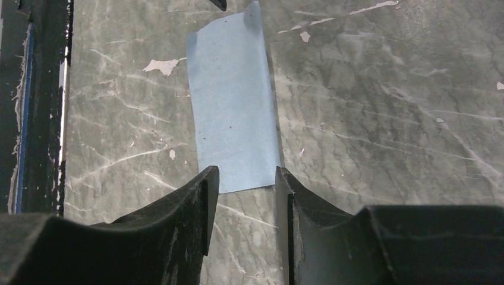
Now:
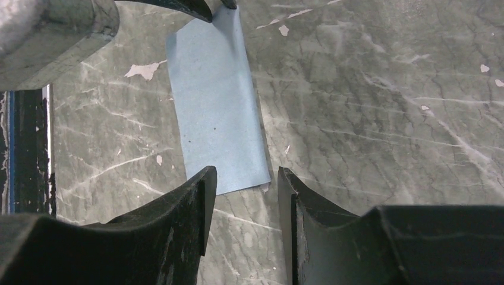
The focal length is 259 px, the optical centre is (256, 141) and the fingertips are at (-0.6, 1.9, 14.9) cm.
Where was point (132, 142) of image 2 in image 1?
[146, 135]
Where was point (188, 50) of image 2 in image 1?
[208, 49]
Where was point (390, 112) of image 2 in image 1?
[405, 122]
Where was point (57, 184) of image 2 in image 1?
[67, 172]
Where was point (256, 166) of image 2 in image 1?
[270, 166]
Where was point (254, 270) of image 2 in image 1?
[261, 269]
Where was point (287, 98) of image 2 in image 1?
[304, 102]
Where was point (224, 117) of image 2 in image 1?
[240, 116]
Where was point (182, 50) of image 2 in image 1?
[202, 49]
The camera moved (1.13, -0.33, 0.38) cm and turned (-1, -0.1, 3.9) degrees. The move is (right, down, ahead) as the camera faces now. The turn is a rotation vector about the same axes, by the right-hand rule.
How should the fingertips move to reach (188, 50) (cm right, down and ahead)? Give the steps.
Match in image 1: (208, 49)
Lens distortion: small
With the camera's turn undone = (208, 49) rotated by (1, 0.1, -3.9) degrees = (202, 47)
Shift in x = 202 - 188 = 14 px
Pixels from centre = 202 - 256 = -54 px
Depth = (focal length * move right - pixels from centre * move ahead) / shift = (259 * 1.13 - (-54) * 0.38) / 14 = (292.67 - (-20.52)) / 14 = 313.19 / 14 = 22.4 cm
Right of the camera = (x - centre x) * depth / focal length = (188 - 256) * 22.4 / 259 = -5.9 cm
Down from the camera = (y - centre y) * depth / focal length = (50 - 141) * 22.4 / 259 = -7.9 cm
Offset = (right, down, depth) - fingertips = (-5.9, -7.9, 22.4) - (-0.6, 1.9, 14.9) = (-5.3, -9.8, 7.5) cm
Would closing now pinch that exact spot? no
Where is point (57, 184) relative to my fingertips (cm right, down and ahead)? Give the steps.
Match in image 1: (67, 172)
Lens distortion: small
With the camera's turn undone = (67, 172) rotated by (1, 0.1, -3.9) degrees = (71, 180)
Shift in x = 71 - 57 = 14 px
Pixels from centre = 71 - 256 = -185 px
Depth = (focal length * move right - pixels from centre * move ahead) / shift = (259 * 1.13 - (-185) * 0.38) / 14 = (292.67 - (-70.3)) / 14 = 362.97 / 14 = 25.9 cm
Right of the camera: about -20.2 cm
Down from the camera: about 4.4 cm
Offset = (right, down, depth) - fingertips = (-20.2, 4.4, 25.9) - (-0.6, 1.9, 14.9) = (-19.6, 2.5, 11.0) cm
Would closing now pinch that exact spot? no
